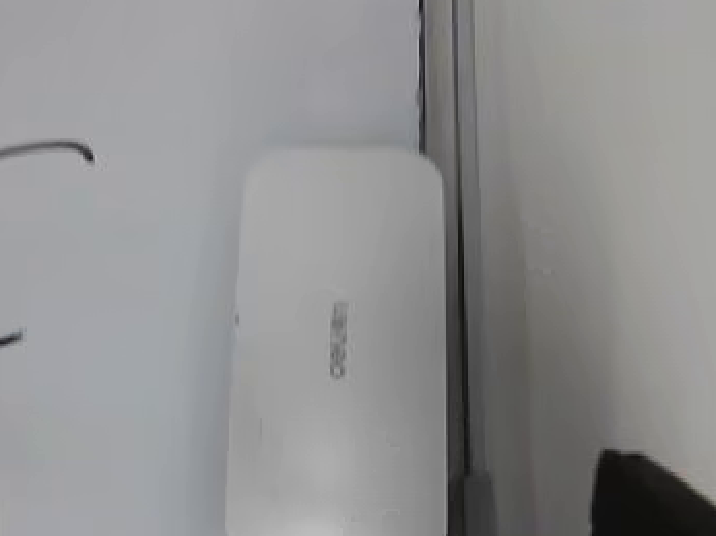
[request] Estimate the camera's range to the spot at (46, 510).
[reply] Approximately 30.2 cm
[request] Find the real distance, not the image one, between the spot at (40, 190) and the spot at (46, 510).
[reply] Approximately 10.8 cm
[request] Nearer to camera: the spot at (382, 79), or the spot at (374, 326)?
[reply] The spot at (374, 326)
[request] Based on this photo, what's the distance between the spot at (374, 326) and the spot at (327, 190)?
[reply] Approximately 4.6 cm
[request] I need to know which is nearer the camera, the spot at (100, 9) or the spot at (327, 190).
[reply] The spot at (327, 190)
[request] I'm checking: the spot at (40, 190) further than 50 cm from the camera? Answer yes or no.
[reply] No
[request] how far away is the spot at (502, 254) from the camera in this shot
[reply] Approximately 33.1 cm
